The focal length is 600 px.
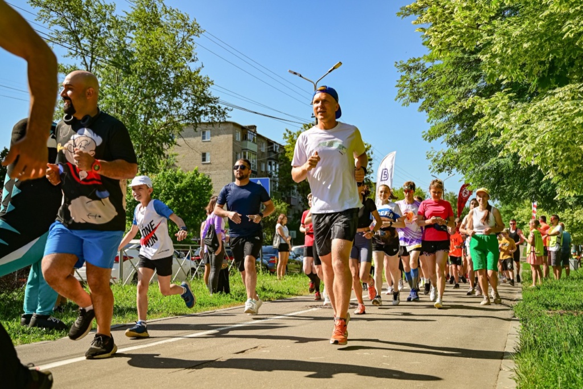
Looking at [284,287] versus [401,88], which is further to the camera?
[401,88]

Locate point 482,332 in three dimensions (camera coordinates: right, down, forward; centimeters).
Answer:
(221, 160, 696)

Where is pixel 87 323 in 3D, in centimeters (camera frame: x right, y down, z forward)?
(-161, 102, 475)

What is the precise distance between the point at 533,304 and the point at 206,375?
7.05 metres

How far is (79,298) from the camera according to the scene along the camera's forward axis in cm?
475

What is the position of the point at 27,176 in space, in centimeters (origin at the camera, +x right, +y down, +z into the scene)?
(-97, -6, 220)

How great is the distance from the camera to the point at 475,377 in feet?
14.6

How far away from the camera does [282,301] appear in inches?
462

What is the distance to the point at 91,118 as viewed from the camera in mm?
4809

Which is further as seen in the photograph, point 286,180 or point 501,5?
point 286,180

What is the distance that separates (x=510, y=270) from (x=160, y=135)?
2623 centimetres

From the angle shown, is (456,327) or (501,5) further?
(501,5)

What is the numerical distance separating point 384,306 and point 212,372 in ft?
20.1

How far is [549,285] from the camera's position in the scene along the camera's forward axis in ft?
50.1

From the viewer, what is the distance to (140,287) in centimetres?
658

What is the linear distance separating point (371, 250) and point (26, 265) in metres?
5.45

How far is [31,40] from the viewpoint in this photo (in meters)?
2.14

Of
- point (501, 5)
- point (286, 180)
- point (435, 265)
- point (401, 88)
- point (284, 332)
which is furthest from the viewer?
point (286, 180)

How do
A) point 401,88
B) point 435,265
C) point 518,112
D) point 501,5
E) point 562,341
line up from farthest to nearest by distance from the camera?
point 401,88
point 501,5
point 518,112
point 435,265
point 562,341

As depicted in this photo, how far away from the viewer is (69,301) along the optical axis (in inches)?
373

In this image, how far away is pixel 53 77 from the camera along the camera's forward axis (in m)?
2.22

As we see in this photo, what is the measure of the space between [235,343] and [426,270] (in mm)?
6515

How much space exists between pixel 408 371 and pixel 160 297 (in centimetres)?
742
